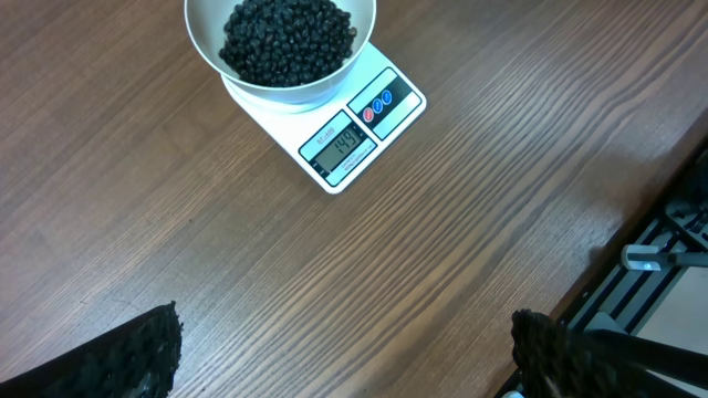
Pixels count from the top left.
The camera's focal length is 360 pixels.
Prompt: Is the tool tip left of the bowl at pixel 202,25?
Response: Nope

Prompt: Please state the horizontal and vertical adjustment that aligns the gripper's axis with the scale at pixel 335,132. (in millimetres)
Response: You'd move 21 millimetres to the left and 31 millimetres down.

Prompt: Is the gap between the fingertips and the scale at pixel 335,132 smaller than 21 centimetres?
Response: Nope

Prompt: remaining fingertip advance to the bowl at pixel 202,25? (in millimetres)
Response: Around 295 millimetres to go.

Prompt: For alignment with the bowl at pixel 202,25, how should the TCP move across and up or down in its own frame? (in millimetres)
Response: The sideways and vertical offset from the gripper's axis to the bowl at pixel 202,25 is 141 millimetres to the left and 72 millimetres up.

